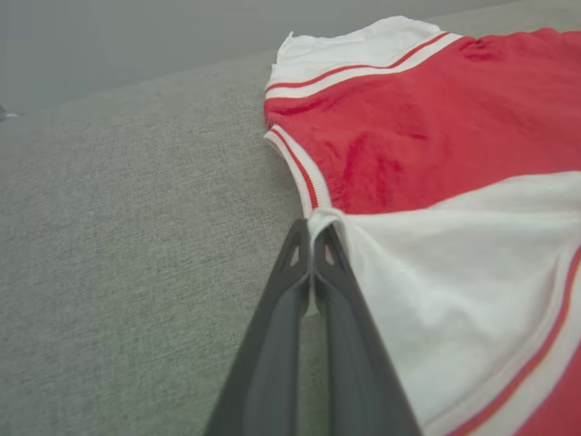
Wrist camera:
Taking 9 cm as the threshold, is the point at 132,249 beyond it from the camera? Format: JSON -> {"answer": true}
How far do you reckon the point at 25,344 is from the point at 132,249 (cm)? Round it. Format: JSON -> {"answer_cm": 6}
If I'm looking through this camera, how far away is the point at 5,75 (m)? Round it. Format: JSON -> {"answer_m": 0.41}
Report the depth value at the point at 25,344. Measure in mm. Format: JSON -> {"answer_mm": 125}
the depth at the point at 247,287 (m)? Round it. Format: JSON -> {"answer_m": 0.13}
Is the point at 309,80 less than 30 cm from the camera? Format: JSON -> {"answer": true}
